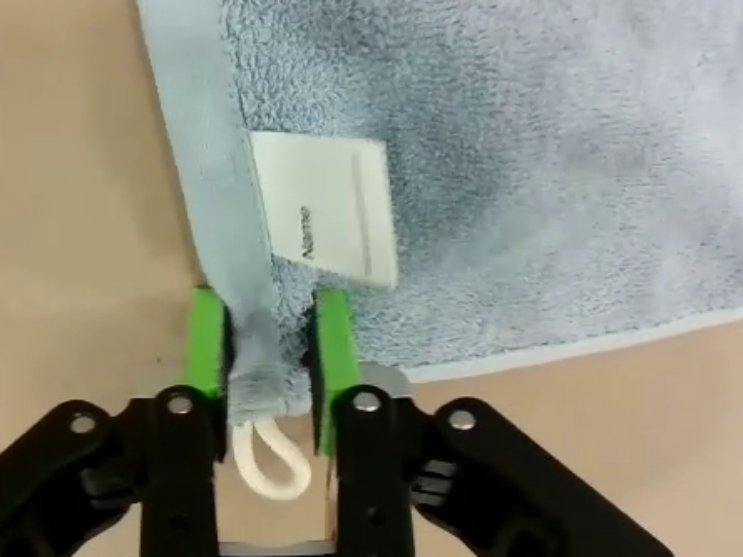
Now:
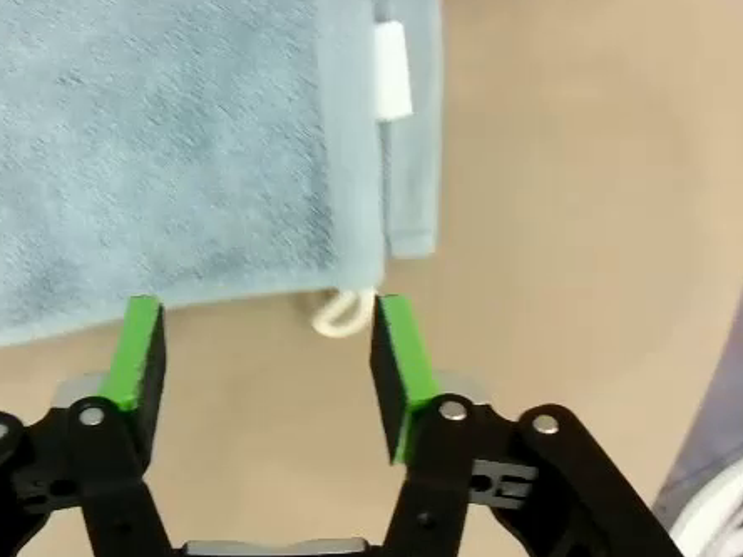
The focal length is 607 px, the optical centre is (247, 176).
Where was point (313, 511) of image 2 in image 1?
[689, 532]
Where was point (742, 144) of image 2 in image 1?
out of view
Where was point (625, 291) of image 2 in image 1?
out of view
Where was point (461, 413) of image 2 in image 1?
on the gripper
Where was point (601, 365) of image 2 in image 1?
out of view
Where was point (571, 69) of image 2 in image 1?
out of view
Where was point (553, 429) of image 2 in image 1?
on the gripper
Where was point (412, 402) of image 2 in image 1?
on the gripper
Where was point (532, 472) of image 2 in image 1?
on the gripper
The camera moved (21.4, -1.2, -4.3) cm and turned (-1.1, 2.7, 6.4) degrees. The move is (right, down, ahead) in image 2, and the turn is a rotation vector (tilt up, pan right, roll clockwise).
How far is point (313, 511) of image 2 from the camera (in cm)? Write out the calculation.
In image 1: (689, 532)
Lens distortion: too large to triangulate
Depth ≈ 28.1 cm
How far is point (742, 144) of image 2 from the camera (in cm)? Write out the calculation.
In image 1: out of view, so can't triangulate
Depth ≈ 21.7 cm
